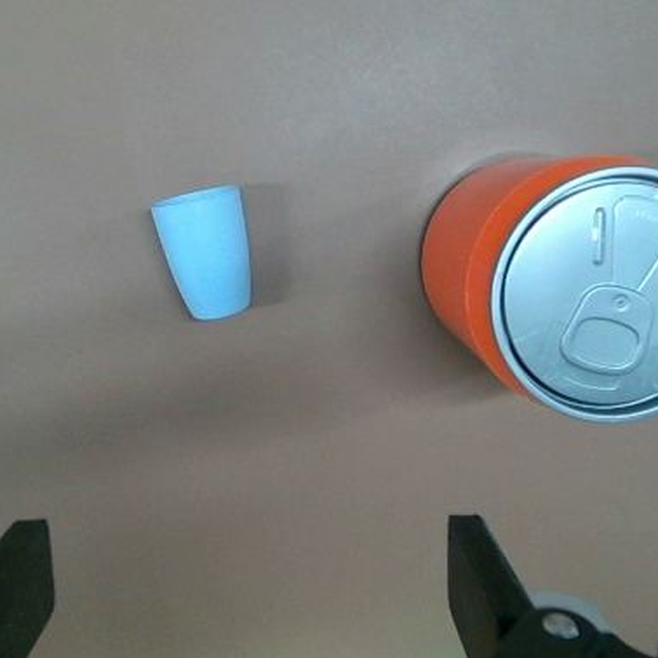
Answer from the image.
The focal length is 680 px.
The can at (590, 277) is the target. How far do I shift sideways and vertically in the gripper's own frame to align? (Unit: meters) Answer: right 0.20 meters; up 0.03 meters
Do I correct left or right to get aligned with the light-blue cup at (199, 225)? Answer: left
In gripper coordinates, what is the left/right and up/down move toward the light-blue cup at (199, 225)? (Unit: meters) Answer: left 0.06 meters; up 0.06 meters
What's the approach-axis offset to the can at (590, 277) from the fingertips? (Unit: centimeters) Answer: around 26 centimeters
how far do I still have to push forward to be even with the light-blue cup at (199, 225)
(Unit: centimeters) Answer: around 41 centimeters
